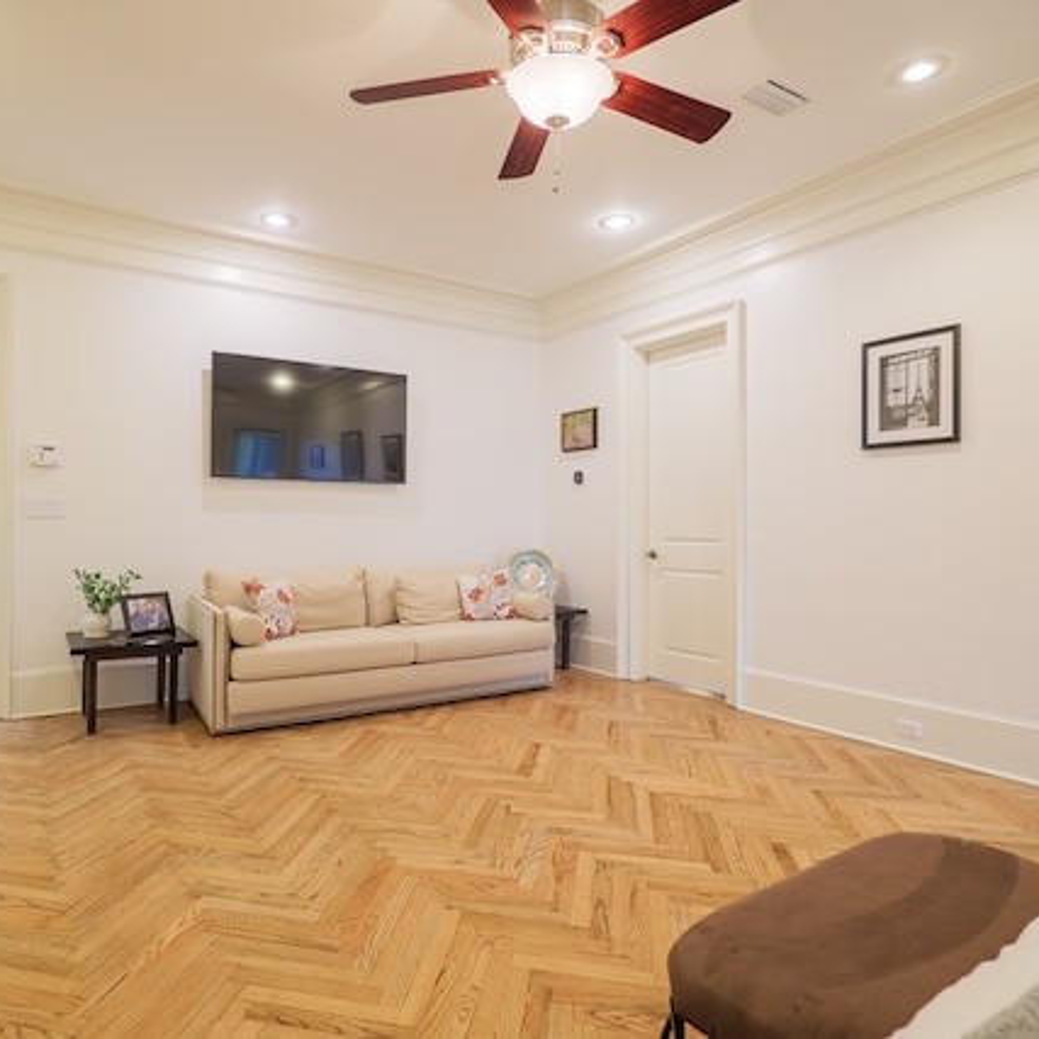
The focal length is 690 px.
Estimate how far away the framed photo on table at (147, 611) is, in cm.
377.7
